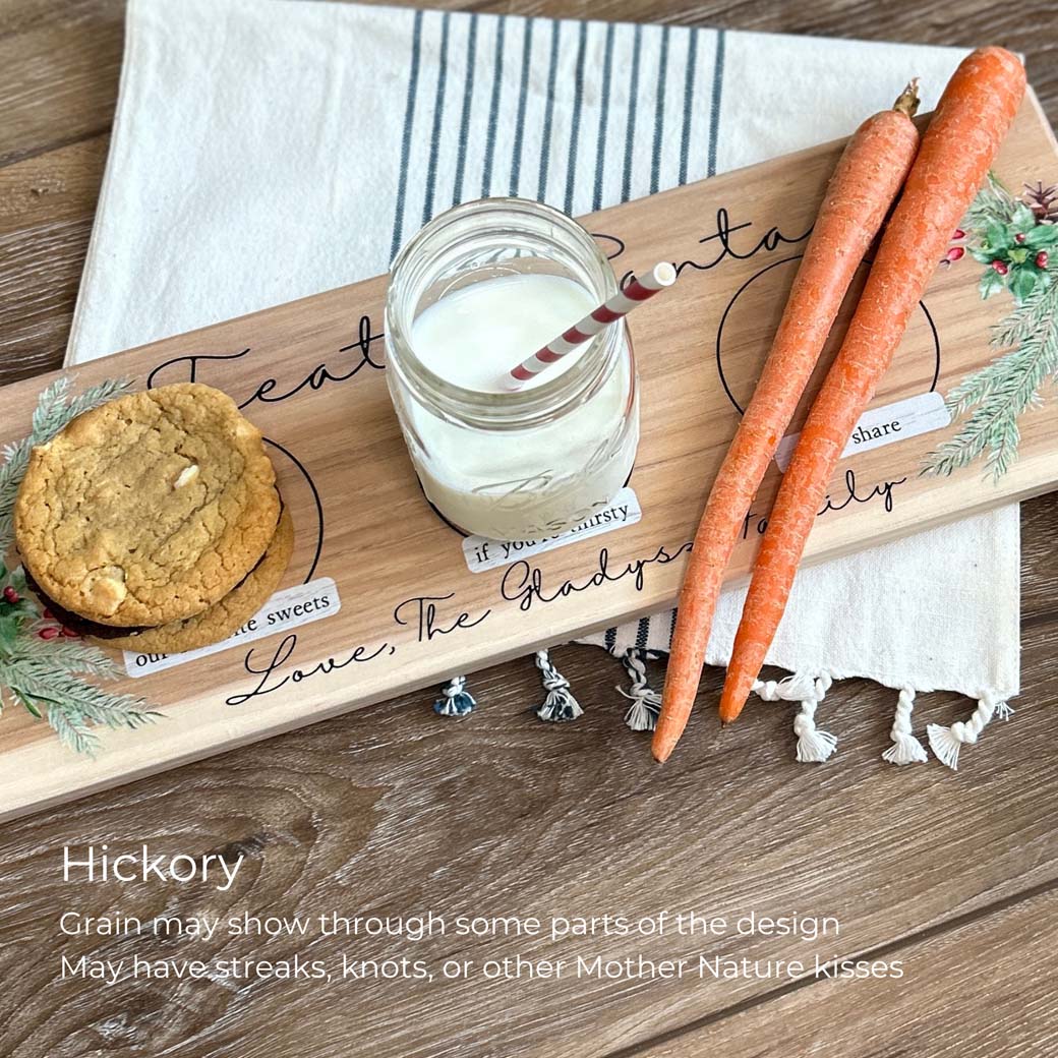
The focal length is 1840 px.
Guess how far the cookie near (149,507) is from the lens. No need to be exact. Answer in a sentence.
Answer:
The cookie near (149,507) sits 616 millimetres from the camera.
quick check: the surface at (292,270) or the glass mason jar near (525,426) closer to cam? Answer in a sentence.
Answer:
The surface at (292,270) and the glass mason jar near (525,426) differ in depth, and the closer of them is the glass mason jar near (525,426).
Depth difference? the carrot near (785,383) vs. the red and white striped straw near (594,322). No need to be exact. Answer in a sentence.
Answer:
Taking the red and white striped straw near (594,322) as the reference, the carrot near (785,383) is farther away by 113 millimetres.
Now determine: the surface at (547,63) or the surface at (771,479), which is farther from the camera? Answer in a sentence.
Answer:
Given the surface at (547,63) and the surface at (771,479), the farther one from the lens is the surface at (547,63).
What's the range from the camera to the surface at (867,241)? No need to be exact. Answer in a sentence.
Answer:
Measured from the camera, the surface at (867,241) is 649 millimetres away.
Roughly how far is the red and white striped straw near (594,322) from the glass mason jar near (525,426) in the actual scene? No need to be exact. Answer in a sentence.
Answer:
In the real scene, the red and white striped straw near (594,322) and the glass mason jar near (525,426) are separated by 50 millimetres, point to point.
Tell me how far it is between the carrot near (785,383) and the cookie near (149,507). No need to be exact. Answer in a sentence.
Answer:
The actual distance between the carrot near (785,383) and the cookie near (149,507) is close to 222 millimetres.
